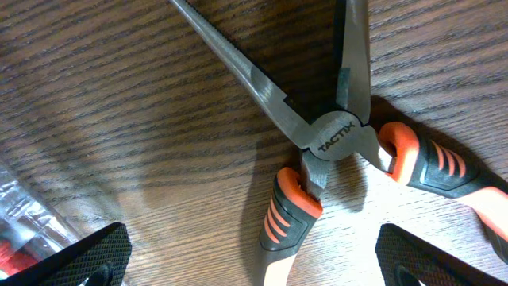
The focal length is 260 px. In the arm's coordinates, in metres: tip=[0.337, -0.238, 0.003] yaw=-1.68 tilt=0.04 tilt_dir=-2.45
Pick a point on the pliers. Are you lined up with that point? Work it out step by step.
Pliers: at (424, 166)
Spot straight below the gripper: (250, 214)
Gap right in the image: about 0.051 m
Gap up in the image: about 0.033 m
Image right, in the arm's axes = (cos(yaw), sin(yaw)) = (cos(-1.68), sin(-1.68)) = (-0.109, -0.994)
Image up, in the arm's axes = (-sin(yaw), cos(yaw)) = (0.994, -0.109)
Move = gap right * image right + gap up * image up = 0.051 * (-0.109, -0.994) + 0.033 * (0.994, -0.109) = (0.027, -0.054) m
Goal = tip + move = (0.337, -0.238) + (0.027, -0.054) = (0.364, -0.292) m
Distance to move = sqrt(0.027^2 + (-0.054)^2) = 0.060 m
Lined up (within 0.02 m)? 0.060 >= 0.02, so no
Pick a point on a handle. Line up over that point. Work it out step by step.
Handle: at (294, 214)
Spot straight below the gripper: (250, 214)
Gap right in the image: about 0.013 m
Gap up in the image: about 0.015 m
Image right, in the arm's axes = (cos(yaw), sin(yaw)) = (cos(-1.68), sin(-1.68)) = (-0.109, -0.994)
Image up, in the arm's axes = (-sin(yaw), cos(yaw)) = (0.994, -0.109)
Move = gap right * image right + gap up * image up = 0.013 * (-0.109, -0.994) + 0.015 * (0.994, -0.109) = (0.013, -0.015) m
Goal = tip + move = (0.337, -0.238) + (0.013, -0.015) = (0.350, -0.253) m
Distance to move = sqrt(0.013^2 + (-0.015)^2) = 0.01985 m
Lined up already (within 0.02 m)? 0.01985 < 0.02, so yes
